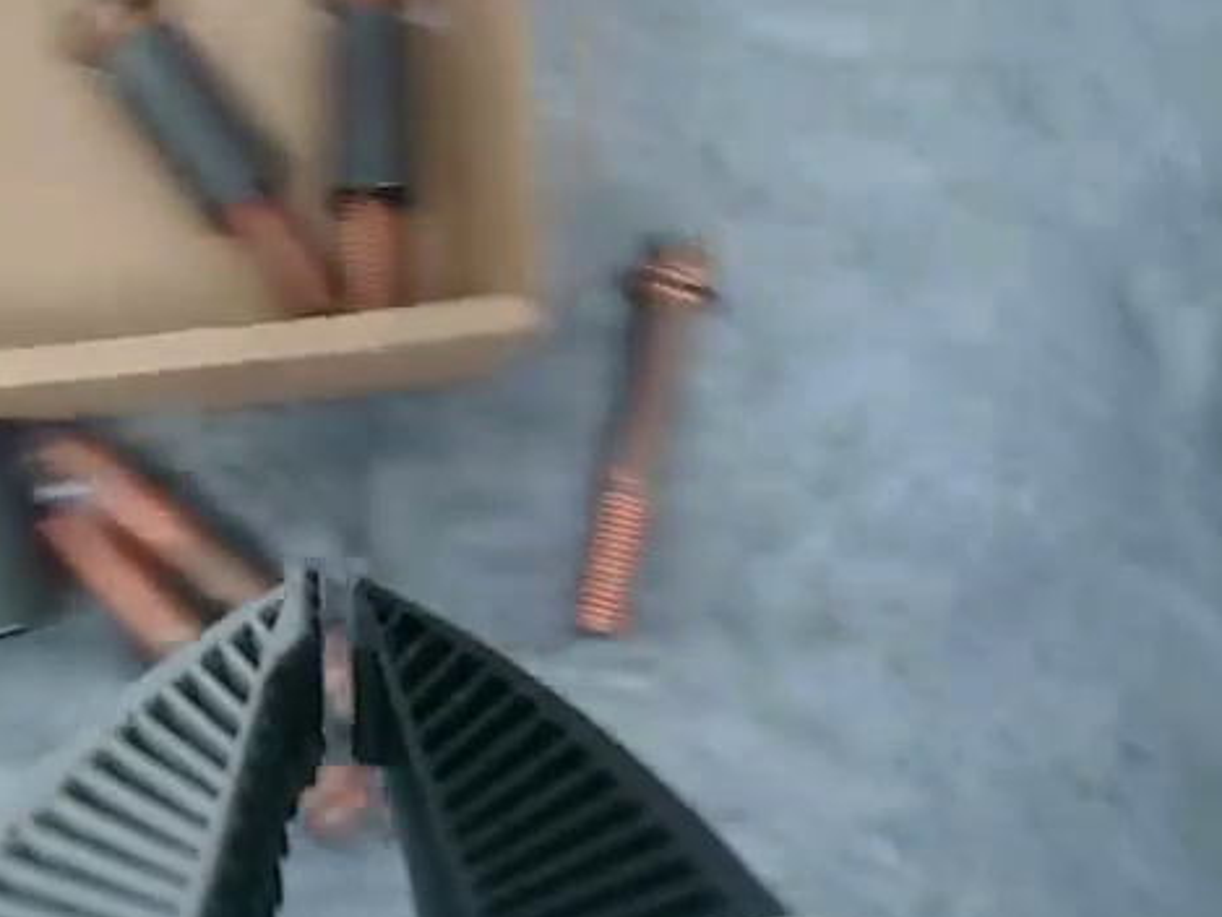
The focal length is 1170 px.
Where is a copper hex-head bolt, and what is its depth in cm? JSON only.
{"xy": [668, 290], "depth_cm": 22.4}
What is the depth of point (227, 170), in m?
0.201
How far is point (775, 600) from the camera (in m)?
0.220
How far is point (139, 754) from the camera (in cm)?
10.2
